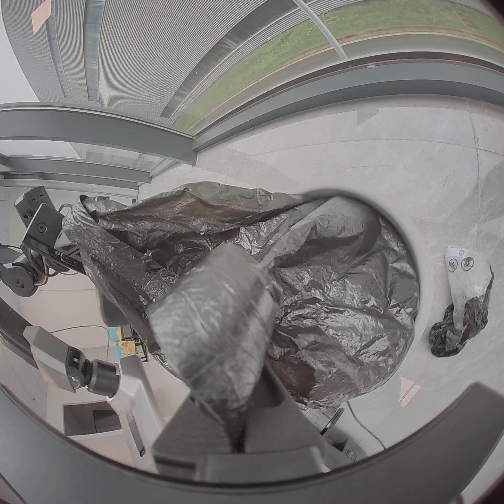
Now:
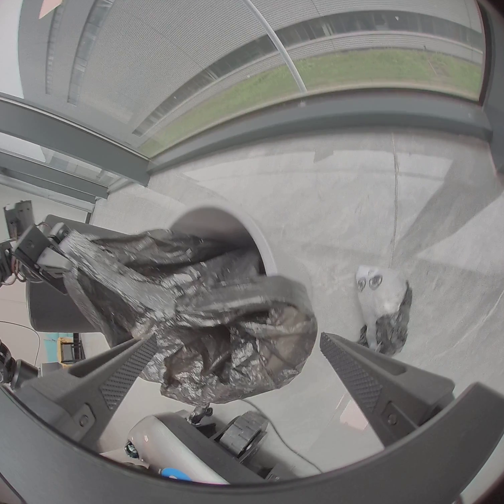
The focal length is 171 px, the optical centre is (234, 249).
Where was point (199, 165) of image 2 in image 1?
[254, 136]
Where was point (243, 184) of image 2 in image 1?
[315, 154]
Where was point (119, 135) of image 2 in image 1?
[157, 116]
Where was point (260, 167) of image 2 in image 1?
[333, 134]
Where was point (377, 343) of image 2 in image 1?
[464, 324]
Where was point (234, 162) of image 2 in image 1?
[299, 130]
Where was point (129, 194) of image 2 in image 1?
[175, 175]
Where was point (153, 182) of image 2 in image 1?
[201, 160]
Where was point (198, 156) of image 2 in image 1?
[251, 127]
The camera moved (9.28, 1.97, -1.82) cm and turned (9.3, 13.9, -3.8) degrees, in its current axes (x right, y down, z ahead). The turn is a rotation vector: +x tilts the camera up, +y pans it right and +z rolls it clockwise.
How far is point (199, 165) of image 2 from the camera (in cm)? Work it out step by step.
Same point in image 1: (254, 136)
Lens distortion: too large to triangulate
Estimated depth ≈ 61.2 cm
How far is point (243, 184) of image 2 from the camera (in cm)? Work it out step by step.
Same point in image 1: (315, 154)
Lens distortion: too large to triangulate
Estimated depth ≈ 46.8 cm
